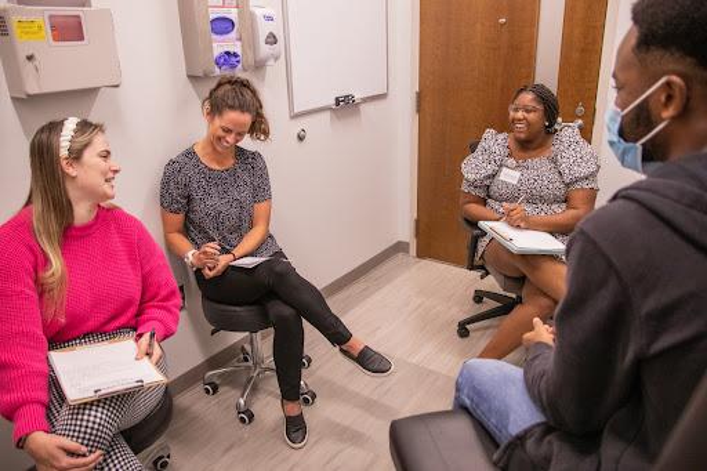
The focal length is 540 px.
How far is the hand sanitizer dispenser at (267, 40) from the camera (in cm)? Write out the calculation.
Edges: (264, 7), (268, 65)
True size ~ 24.3 cm
Apparent size = sqrt((268 - 264)**2 + (65 - 7)**2) = 58 px
Depth = focal length * true size / apparent size = 540 * 24.3 / 58 = 226.2 cm
